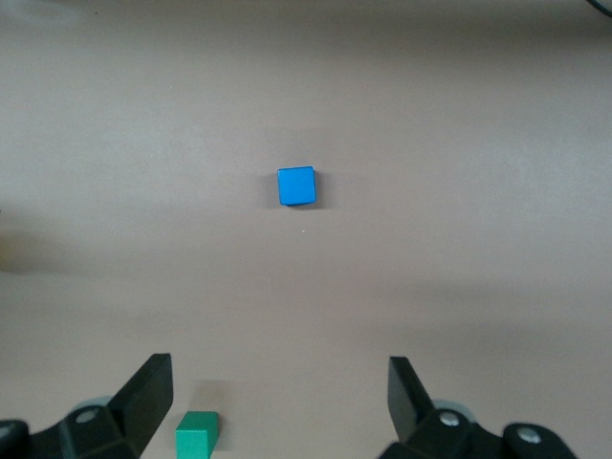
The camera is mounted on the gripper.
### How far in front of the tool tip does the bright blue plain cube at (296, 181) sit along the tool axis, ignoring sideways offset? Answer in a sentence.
Depth-wise, along the approach, the bright blue plain cube at (296, 181) lies in front of the fingers by 357 mm.

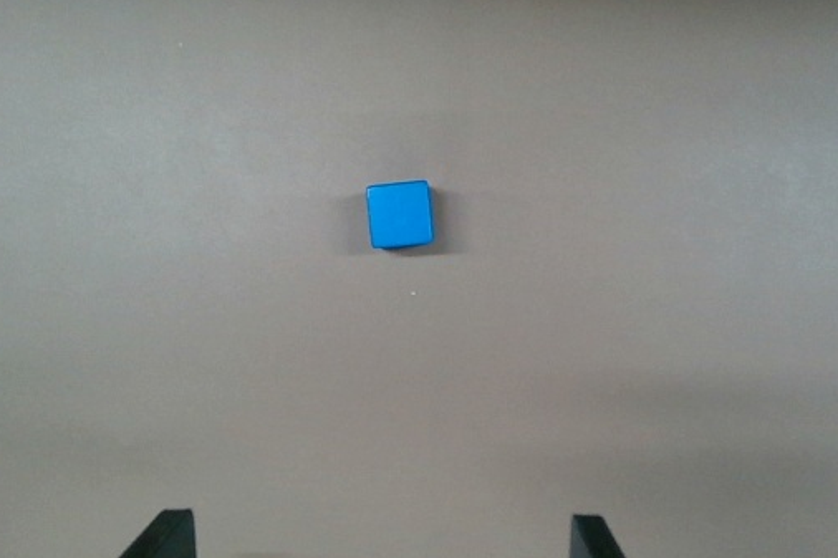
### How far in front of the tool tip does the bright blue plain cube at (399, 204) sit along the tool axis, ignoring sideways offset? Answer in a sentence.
Depth-wise, along the approach, the bright blue plain cube at (399, 204) lies in front of the fingers by 355 mm.

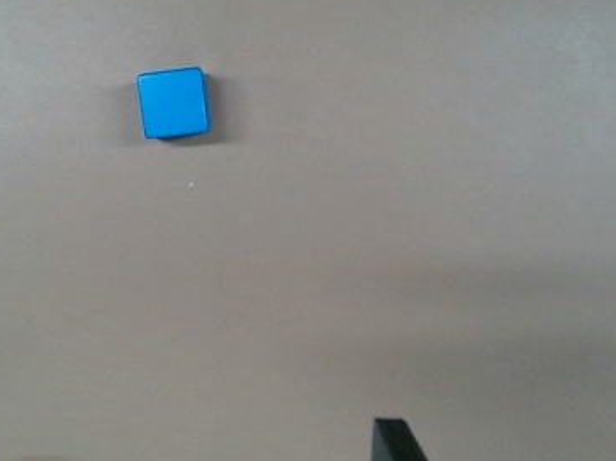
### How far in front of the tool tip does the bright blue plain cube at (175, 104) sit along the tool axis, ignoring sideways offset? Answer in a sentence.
Depth-wise, along the approach, the bright blue plain cube at (175, 104) lies in front of the fingers by 348 mm.

